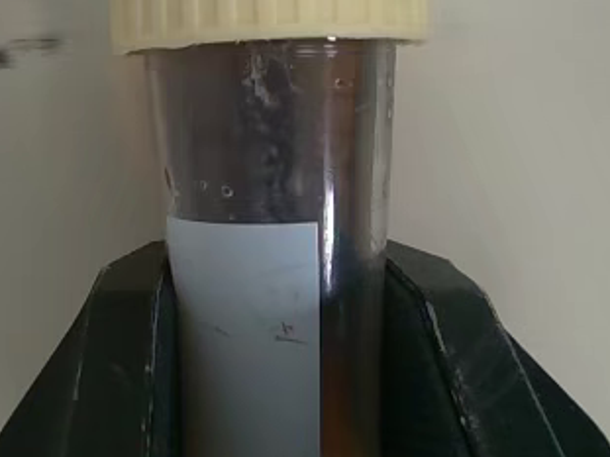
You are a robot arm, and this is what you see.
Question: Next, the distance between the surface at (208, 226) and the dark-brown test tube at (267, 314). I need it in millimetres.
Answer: 10 mm

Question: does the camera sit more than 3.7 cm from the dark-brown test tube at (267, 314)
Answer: Yep

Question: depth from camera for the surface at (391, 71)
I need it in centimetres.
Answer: 8.0 cm

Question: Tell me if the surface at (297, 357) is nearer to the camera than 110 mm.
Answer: Yep

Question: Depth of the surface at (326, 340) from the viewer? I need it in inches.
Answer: 3.0 in

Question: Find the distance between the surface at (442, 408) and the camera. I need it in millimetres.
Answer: 69 mm

